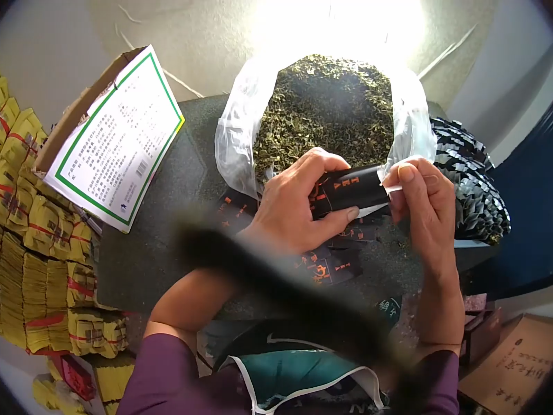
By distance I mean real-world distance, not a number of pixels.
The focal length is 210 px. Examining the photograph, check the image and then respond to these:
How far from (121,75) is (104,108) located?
6.9 centimetres

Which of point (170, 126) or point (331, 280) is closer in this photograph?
point (331, 280)

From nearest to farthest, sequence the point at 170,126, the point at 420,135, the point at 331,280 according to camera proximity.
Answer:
the point at 420,135 < the point at 331,280 < the point at 170,126

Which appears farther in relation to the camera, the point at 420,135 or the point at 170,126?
the point at 170,126

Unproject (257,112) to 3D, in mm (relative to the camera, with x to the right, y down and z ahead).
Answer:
(-31, -158, 329)

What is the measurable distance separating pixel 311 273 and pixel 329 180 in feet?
0.678

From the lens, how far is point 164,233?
15.63 inches

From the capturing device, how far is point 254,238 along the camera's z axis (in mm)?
227

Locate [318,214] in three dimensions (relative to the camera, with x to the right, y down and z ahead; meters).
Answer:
(0.045, 0.007, 0.228)

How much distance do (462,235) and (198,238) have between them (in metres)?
0.497

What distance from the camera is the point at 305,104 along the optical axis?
14.93 inches

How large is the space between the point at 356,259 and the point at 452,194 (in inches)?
9.66

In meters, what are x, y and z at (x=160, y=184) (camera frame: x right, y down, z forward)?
(-0.274, -0.053, 0.447)

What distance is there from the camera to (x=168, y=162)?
47.3cm

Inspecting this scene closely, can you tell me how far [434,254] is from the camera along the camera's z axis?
16.2 centimetres

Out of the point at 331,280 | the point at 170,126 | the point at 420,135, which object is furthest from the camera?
the point at 170,126

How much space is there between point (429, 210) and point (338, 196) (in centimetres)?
9.4

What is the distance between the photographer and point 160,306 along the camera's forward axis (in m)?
0.252

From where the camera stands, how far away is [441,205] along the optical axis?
0.497 feet

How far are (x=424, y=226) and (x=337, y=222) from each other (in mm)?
87

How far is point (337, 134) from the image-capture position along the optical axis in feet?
1.274

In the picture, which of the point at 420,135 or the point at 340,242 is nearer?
the point at 420,135

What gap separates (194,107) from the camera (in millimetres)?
550
